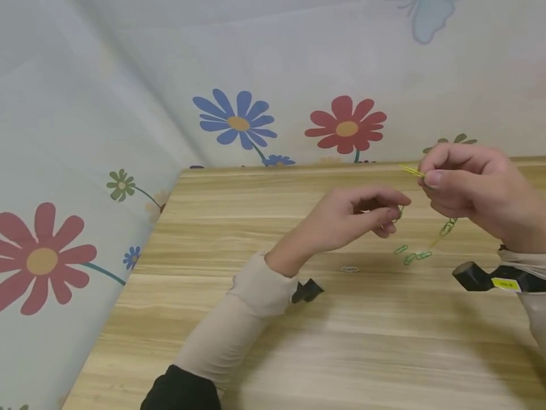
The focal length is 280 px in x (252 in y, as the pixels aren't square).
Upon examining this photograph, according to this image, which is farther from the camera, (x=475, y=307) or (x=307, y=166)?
(x=307, y=166)

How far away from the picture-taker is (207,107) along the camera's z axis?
53.1cm

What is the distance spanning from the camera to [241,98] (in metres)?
0.493

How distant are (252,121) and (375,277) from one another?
0.382 metres

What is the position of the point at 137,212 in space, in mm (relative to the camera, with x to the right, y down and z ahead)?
(-284, 18, 613)

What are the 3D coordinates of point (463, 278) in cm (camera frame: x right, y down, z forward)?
(20.2, 8.6, 27.8)

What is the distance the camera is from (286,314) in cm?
43.1

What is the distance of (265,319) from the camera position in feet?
1.109

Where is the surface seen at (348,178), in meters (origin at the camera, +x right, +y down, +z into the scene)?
(0.161, -0.062, 0.582)

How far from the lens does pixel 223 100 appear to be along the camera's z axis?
1.660 feet

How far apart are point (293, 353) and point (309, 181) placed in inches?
13.85

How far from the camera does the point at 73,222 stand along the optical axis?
1.554ft

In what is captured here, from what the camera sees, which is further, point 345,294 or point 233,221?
point 233,221

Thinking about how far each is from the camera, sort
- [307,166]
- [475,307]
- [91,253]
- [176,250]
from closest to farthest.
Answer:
[475,307], [91,253], [176,250], [307,166]

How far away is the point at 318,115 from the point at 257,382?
472 mm

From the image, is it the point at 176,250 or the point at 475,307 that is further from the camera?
the point at 176,250

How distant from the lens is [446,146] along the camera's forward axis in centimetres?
24.2

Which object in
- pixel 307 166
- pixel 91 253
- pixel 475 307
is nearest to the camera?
pixel 475 307

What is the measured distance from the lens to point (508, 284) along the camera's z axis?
244mm

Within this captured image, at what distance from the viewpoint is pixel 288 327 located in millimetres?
414

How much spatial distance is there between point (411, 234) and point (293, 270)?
0.879 ft

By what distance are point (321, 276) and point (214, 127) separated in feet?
1.254

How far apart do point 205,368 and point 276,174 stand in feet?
1.368
